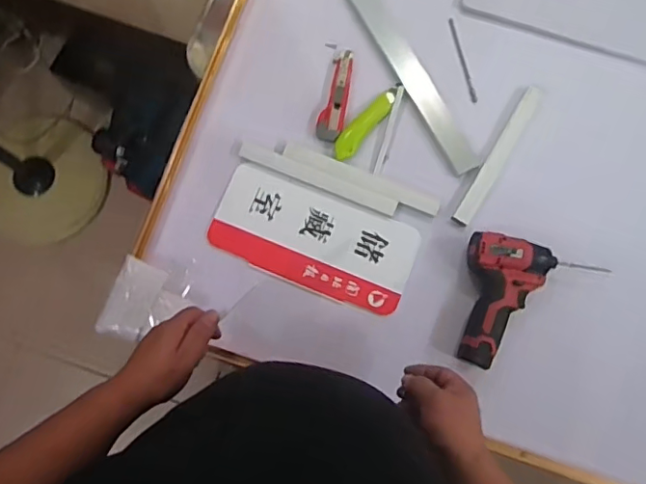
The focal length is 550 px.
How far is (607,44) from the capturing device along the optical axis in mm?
1151

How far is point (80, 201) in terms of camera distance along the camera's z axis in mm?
1666

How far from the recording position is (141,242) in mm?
810

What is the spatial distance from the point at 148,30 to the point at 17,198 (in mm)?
726

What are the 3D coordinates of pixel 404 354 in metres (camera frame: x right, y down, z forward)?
(0.117, 0.161, 0.784)

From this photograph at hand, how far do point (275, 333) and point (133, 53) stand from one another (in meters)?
1.056

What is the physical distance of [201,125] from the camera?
0.838m

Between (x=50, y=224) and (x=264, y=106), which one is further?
(x=50, y=224)

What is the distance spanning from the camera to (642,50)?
1.118 meters

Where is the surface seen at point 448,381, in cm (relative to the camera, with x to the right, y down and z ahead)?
(14.9, 16.5, 64.8)

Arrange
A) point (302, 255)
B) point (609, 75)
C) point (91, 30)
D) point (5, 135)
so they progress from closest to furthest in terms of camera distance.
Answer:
point (302, 255)
point (609, 75)
point (91, 30)
point (5, 135)

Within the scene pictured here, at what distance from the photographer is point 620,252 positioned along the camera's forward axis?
0.916 metres

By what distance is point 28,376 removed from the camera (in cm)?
156.6

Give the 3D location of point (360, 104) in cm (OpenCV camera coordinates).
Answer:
(5.9, -21.7, 86.3)

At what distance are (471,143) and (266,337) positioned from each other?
1.420 ft

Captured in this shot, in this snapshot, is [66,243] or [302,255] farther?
[66,243]

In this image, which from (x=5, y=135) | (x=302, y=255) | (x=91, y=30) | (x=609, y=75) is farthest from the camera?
(x=5, y=135)

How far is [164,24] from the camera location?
125.9 cm

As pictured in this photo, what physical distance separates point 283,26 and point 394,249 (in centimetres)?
40.3

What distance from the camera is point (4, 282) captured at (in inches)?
64.67

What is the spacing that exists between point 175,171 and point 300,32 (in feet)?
0.994

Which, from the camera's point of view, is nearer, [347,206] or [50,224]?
[347,206]

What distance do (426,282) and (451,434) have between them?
27.0 centimetres
